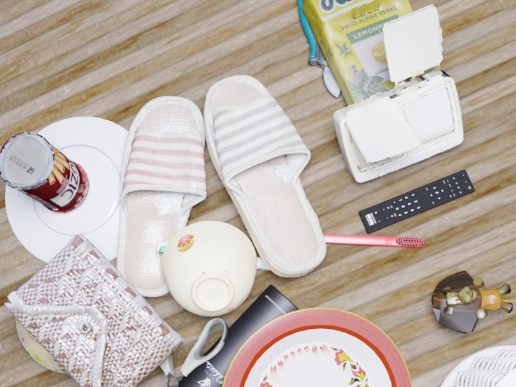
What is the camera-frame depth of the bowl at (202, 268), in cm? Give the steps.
Edge pixels: (160, 268), (257, 268)
Real size across the view ≈ 11.4 cm
Size in pixels = 257 - 160 = 97 px
Focal length ≈ 640 px
Depth = focal length · real size / size in pixels = 640 · 11.4 / 97 = 75.2 cm
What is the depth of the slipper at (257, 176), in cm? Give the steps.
Edge pixels: (219, 80), (316, 268)
Real size across the view ≈ 26.0 cm
Size in pixels = √((316 - 219)² + (268 - 80)²) = 212 px
Depth = focal length · real size / size in pixels = 640 · 26.0 / 212 = 78.5 cm
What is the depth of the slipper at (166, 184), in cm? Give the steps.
Edge pixels: (173, 96), (152, 297)
Real size across the view ≈ 25.6 cm
Size in pixels = √((173 - 152)² + (297 - 96)²) = 202 px
Depth = focal length · real size / size in pixels = 640 · 25.6 / 202 = 81.1 cm
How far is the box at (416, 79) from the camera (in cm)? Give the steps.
Edge pixels: (384, 24), (419, 162)
Real size across the view ≈ 16.0 cm
Size in pixels = √((419 - 384)² + (162 - 24)²) = 142 px
Depth = focal length · real size / size in pixels = 640 · 16.0 / 142 = 72.1 cm
